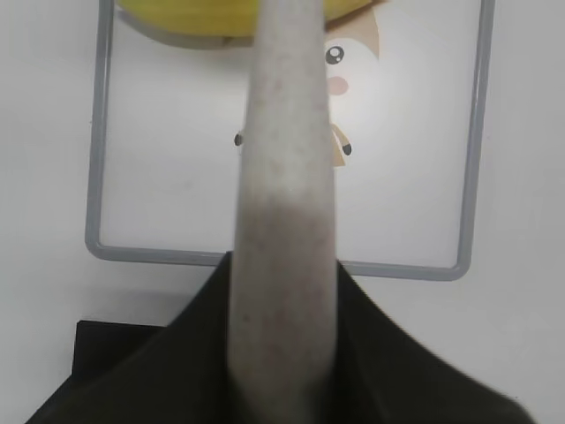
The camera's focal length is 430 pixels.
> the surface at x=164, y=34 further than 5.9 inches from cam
Yes.
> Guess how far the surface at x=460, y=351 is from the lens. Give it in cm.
Around 26.3 centimetres.
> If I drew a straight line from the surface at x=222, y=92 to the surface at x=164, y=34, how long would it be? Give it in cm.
Around 4.5 centimetres.
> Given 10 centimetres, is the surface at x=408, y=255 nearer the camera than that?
No.
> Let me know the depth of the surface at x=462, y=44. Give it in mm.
Around 251 millimetres.
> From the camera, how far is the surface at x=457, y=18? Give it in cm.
Around 25.0 centimetres.
